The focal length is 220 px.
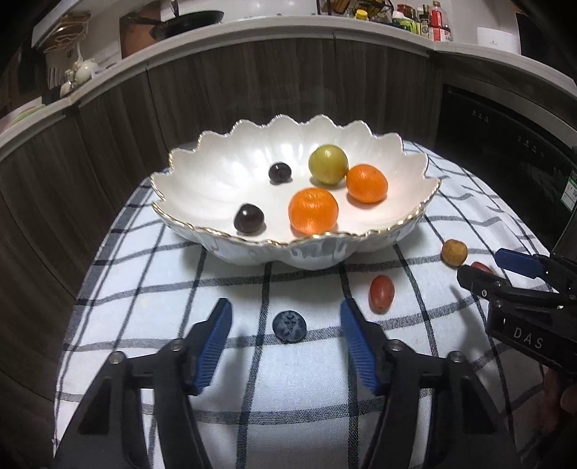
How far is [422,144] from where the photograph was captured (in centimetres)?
69.1

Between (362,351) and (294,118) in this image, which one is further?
(294,118)

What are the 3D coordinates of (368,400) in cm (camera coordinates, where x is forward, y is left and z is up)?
(10.2, -4.9, -9.3)

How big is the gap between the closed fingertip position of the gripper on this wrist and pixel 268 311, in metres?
0.03

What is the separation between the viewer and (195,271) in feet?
0.61

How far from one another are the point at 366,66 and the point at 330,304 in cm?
73.9

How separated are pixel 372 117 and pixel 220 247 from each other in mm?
752

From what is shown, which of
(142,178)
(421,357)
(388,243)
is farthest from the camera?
(142,178)

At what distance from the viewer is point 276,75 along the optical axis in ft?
1.73

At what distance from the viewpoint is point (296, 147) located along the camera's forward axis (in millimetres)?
315

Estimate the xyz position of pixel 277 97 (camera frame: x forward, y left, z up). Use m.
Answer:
(0.582, 0.024, 0.461)

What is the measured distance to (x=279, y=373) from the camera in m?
0.12

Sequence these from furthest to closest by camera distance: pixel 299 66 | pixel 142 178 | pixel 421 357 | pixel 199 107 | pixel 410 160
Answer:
pixel 142 178 → pixel 199 107 → pixel 299 66 → pixel 410 160 → pixel 421 357

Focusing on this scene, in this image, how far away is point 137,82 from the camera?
0.45 meters

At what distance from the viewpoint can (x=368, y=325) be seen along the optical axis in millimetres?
89

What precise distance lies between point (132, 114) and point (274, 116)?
503 millimetres

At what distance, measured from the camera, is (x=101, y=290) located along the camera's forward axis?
6.67 inches

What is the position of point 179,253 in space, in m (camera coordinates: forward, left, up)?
(0.203, 0.106, -0.008)

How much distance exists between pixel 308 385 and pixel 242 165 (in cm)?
28.0

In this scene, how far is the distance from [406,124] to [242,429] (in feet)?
2.98

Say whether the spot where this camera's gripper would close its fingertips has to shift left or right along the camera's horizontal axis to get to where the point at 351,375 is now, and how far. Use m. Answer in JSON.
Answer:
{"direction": "right", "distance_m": 0.041}

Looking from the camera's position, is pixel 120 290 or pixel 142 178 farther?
pixel 142 178

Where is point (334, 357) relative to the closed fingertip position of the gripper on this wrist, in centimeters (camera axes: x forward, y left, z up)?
(-0.4, -3.2, -3.7)

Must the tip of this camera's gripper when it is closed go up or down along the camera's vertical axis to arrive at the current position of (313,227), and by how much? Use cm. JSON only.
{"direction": "up", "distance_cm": 5.0}

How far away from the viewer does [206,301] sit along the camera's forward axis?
0.539 ft

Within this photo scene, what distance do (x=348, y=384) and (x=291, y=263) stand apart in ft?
0.28

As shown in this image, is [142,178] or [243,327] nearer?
[243,327]
